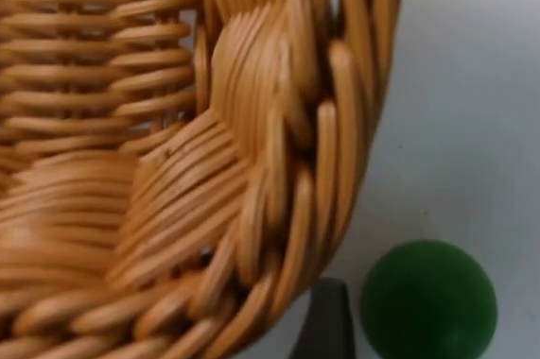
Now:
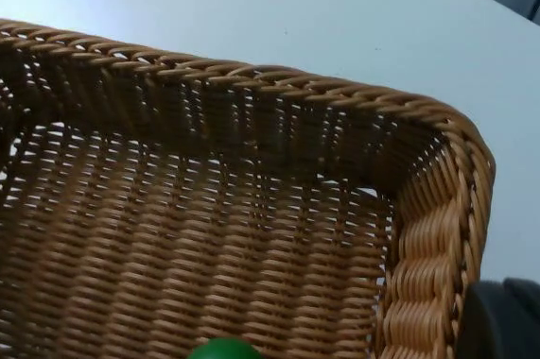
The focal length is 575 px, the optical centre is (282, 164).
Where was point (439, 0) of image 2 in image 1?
out of view
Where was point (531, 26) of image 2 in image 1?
out of view
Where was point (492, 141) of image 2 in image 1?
out of view
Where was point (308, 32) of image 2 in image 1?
out of view
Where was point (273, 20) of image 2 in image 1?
out of view
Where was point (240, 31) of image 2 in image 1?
out of view
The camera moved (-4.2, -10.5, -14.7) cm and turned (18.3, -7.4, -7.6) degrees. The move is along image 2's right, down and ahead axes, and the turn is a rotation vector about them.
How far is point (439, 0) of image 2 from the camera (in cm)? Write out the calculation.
In image 1: out of view, so can't triangulate
Estimated depth ≈ 47.4 cm
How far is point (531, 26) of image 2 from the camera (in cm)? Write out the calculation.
In image 1: out of view, so can't triangulate
Estimated depth ≈ 45.8 cm
